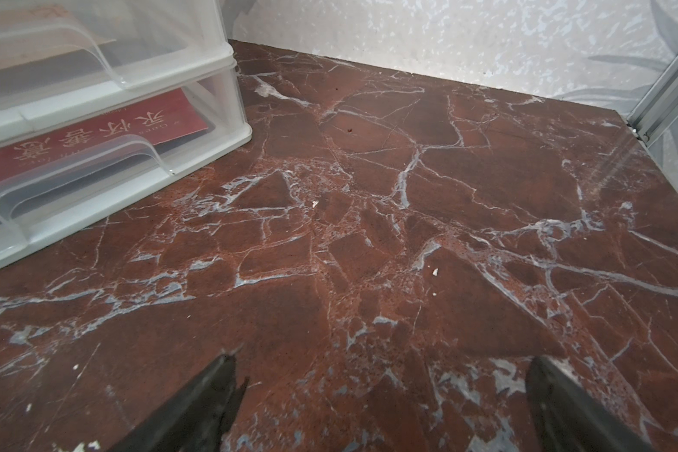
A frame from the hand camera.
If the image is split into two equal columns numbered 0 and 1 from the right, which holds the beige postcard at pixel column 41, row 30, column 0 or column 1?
column 1
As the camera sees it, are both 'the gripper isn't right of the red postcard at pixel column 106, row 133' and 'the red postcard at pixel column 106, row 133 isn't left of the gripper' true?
no
